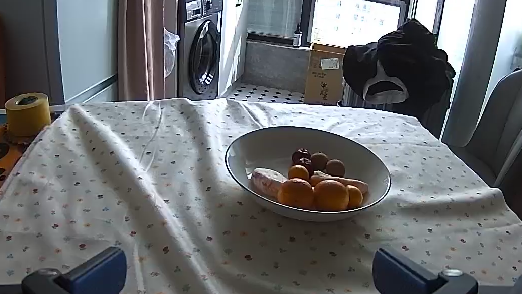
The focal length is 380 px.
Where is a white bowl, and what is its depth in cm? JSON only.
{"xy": [271, 145], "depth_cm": 51.5}
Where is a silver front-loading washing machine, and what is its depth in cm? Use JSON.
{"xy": [198, 4], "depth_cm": 184.2}
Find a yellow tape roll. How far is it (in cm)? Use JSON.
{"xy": [27, 112], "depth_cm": 52.4}
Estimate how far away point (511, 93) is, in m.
1.124
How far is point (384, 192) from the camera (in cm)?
40.8
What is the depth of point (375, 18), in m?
2.753
